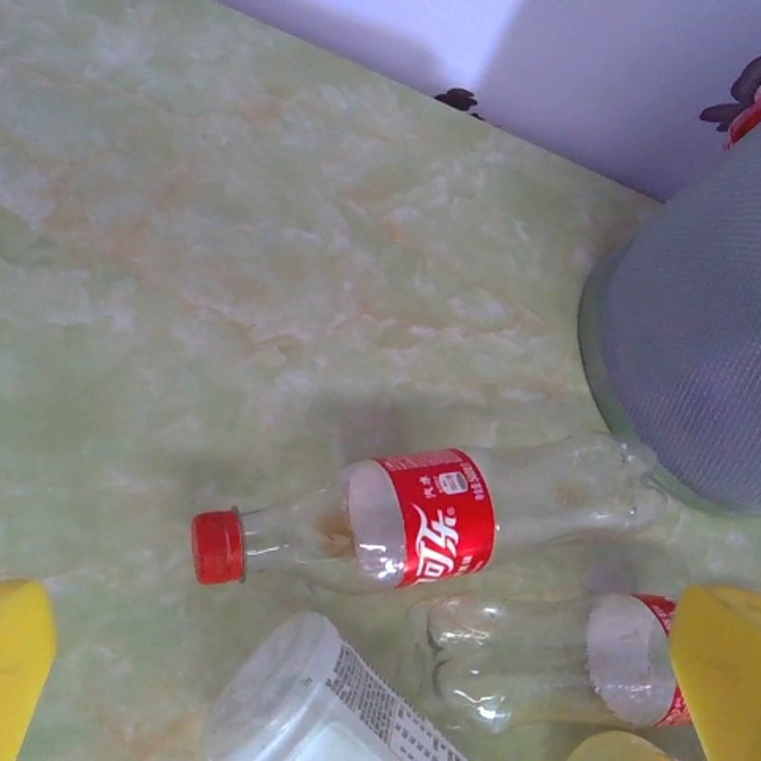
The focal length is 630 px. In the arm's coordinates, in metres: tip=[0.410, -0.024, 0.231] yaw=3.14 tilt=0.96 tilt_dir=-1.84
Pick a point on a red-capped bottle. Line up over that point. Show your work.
Red-capped bottle: at (425, 519)
Going straight down, the gripper lands at: (194, 615)
Offset right in the image ≈ 0.086 m
Offset up in the image ≈ 0.039 m
Image right, in the arm's axes = (cos(yaw), sin(yaw)) = (cos(3.14), sin(3.14)) = (-1.000, 0.002)
Image up, in the arm's axes = (-sin(yaw), cos(yaw)) = (-0.002, -1.000)
Move = offset right × image right + offset up × image up = 0.086 × (-1.000, 0.002) + 0.039 × (-0.002, -1.000) = (-0.086, -0.039) m
Goal = tip + move = (0.410, -0.024) + (-0.086, -0.039) = (0.324, -0.063) m
Distance to move = √((-0.086)² + (-0.039)²) = 0.094 m
Already lined up (within 0.02 m)? 0.094 ≥ 0.02, so no
